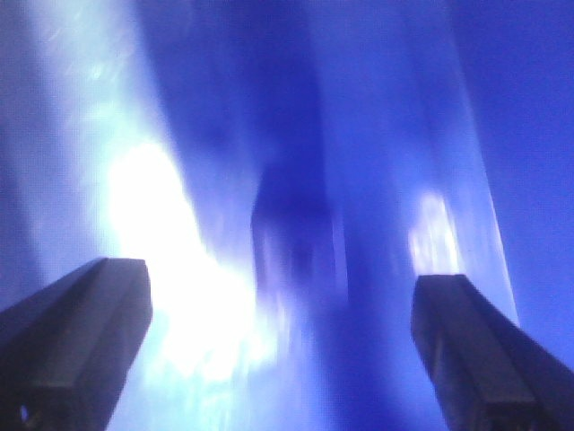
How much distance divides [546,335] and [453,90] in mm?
157

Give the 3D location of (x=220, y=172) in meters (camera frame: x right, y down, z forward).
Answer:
(-0.035, -0.015, 0.270)

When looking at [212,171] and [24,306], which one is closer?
[24,306]

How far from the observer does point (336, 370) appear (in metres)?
0.27

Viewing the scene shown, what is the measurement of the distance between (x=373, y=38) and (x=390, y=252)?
0.13m

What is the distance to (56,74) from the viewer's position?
264 millimetres

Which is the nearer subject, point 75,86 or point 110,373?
point 110,373

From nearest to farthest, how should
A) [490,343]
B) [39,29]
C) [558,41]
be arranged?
[490,343] < [558,41] < [39,29]

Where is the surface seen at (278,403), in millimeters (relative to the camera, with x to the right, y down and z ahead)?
(1, 126, 271)

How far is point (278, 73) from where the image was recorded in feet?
0.89

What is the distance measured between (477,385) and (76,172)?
249 millimetres

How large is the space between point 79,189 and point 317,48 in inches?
6.54

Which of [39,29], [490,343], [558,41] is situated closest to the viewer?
[490,343]

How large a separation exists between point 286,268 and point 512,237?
138 mm

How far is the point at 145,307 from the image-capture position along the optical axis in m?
0.11

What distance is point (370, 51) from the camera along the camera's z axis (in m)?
0.27

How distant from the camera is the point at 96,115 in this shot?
26.6 cm

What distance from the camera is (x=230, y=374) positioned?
0.889 ft

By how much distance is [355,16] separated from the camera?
0.27m

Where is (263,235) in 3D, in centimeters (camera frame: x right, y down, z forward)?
(-0.8, 2.4, 27.0)

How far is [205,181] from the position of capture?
27.0 cm

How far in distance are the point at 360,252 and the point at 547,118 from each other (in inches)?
4.84

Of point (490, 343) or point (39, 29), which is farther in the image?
point (39, 29)
